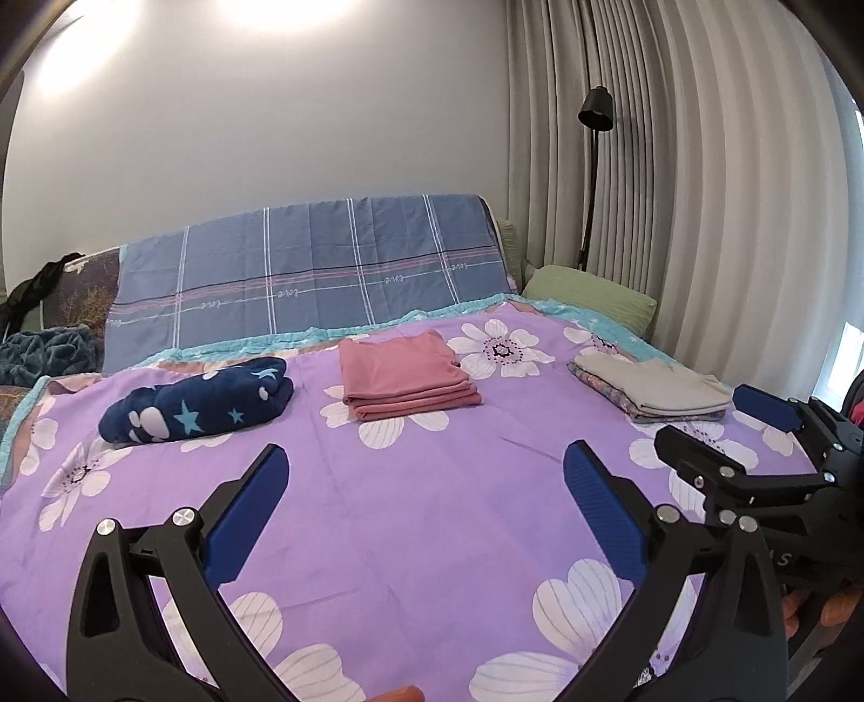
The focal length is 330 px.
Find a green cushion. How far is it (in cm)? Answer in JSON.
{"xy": [568, 286], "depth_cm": 113.7}
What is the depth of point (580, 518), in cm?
28.4
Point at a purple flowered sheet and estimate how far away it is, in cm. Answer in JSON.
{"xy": [430, 552], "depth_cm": 26.9}
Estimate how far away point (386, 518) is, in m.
0.304
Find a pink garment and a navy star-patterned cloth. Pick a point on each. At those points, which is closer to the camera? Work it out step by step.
Pink garment: pixel (400, 376), depth ≈ 54.5 cm
Navy star-patterned cloth: pixel (250, 393), depth ≈ 44.4 cm
Depths: 44.4 < 54.5
Closer: navy star-patterned cloth
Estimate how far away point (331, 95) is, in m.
1.039
